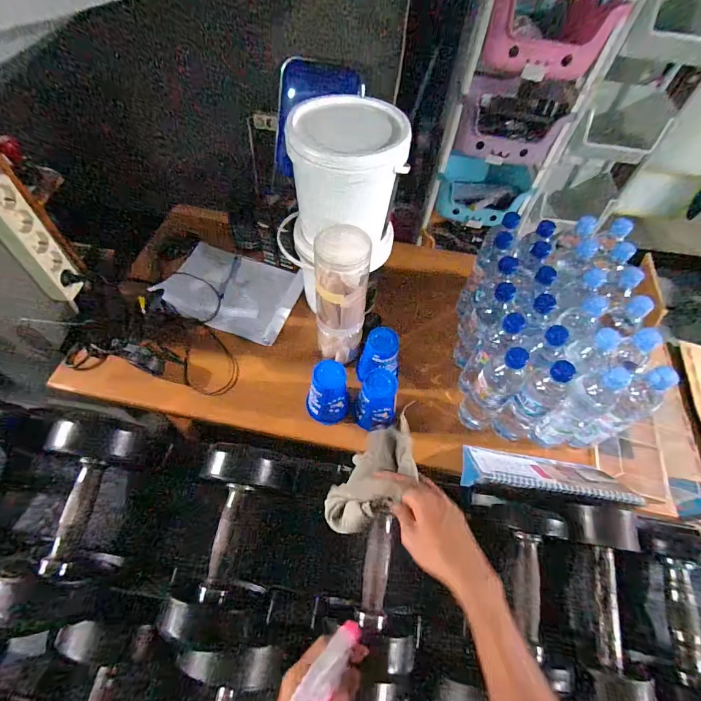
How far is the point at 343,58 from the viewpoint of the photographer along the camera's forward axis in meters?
1.354

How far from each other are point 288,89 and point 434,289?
104.7cm

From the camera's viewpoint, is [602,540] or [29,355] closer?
[602,540]

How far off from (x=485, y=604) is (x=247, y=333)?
63.0 centimetres

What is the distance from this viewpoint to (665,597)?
0.527m

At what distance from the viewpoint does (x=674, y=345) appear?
0.890m

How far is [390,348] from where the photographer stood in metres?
0.709

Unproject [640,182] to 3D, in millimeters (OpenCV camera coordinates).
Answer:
(1469, -849, 1934)

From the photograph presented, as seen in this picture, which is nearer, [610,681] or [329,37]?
[610,681]

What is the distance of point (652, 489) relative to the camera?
0.671 m

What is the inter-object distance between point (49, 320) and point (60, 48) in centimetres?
53.3

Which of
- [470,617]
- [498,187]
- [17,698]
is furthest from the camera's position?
[498,187]

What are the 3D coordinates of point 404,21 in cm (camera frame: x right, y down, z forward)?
(17.5, -106.3, 123.5)

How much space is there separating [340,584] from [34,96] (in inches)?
39.75

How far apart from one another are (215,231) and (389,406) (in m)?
0.623

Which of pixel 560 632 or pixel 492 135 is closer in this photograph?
pixel 560 632

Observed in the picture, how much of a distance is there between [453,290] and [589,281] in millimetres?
252

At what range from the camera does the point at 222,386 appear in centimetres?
76.3

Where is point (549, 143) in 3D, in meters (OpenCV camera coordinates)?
(0.671, -0.698, 1.285)

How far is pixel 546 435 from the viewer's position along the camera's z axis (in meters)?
0.674

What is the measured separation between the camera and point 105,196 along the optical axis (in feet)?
2.761

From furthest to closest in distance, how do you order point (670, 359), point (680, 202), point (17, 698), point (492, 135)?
point (680, 202)
point (492, 135)
point (670, 359)
point (17, 698)

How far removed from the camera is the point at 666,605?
524 mm
